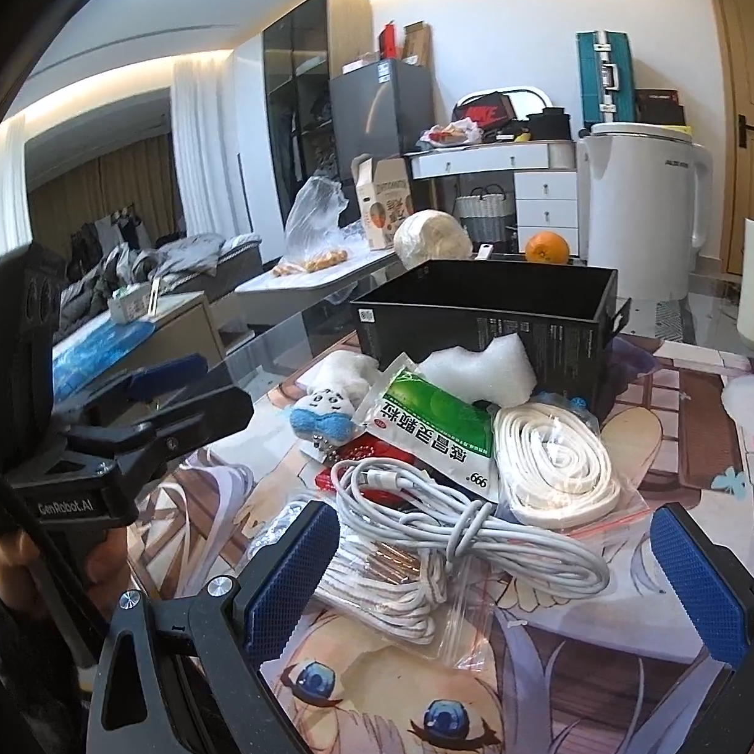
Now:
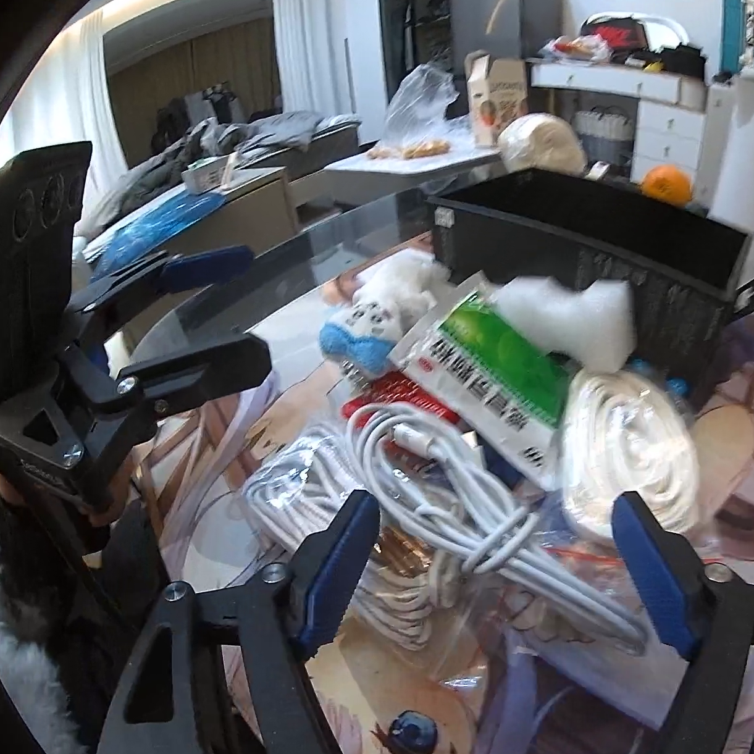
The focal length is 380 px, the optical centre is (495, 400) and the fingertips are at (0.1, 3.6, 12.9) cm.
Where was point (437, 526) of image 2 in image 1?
[417, 528]
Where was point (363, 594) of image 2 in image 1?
[370, 606]
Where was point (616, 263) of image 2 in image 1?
[506, 322]
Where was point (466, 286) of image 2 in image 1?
[395, 365]
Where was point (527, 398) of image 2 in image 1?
[463, 438]
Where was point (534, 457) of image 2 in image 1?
[479, 480]
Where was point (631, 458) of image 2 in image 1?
[554, 460]
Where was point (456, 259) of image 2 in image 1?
[381, 349]
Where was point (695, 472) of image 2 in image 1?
[609, 457]
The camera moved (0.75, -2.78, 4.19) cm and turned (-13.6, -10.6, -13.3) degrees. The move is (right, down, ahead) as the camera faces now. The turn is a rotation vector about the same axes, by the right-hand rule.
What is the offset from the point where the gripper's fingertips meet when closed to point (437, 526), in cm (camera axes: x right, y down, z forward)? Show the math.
In image 1: (417, 528)
Lens distortion: small
Corrected for the turn = (417, 528) rotated by (13.6, 10.6, 13.3) degrees = (475, 420)
Parallax in y = 420 - 526 = -106 px
Pixels from centre = 420 - 400 = 20 px
Depth = (focal length × move down - pixels from centre × move ahead) / parallax = (380 × (-2.78) - 20 × 4.19) / (-106) = (-1056.4 - 83.8) / (-106) = -1140.2 / (-106) = 10.8 cm
Right of the camera = (x - centre x) × depth / focal length = (437 - 495) × 10.8 / 380 = -1.6 cm
Down from the camera = (y - centre y) × depth / focal length = (526 - 400) × 10.8 / 380 = 3.6 cm
Offset = (right, down, depth) - fingertips = (-1.6, 3.6, 10.8) - (0.1, 3.6, 12.9) = (-1.7, 0.0, -2.1) cm
Between the fingers? yes
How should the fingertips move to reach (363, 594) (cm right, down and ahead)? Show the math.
In image 1: (370, 606)
Lens distortion: large, but it mostly cancels out here
Corrected for the turn = (370, 606) rotated by (13.6, 10.6, 13.3) degrees = (423, 473)
Parallax in y = 473 - 594 = -121 px
Pixels from centre = 473 - 400 = 73 px
Depth = (focal length × move down - pixels from centre × move ahead) / parallax = (380 × (-2.78) - 73 × 4.19) / (-121) = (-1056.4 - 305.87) / (-121) = -1362.27 / (-121) = 11.3 cm
Right of the camera ≈ -4.6 cm
Down from the camera ≈ 6.7 cm
Offset = (right, down, depth) - fingertips = (-4.6, 6.7, 11.3) - (0.1, 3.6, 12.9) = (-4.7, 3.1, -1.6) cm
Between the fingers? no
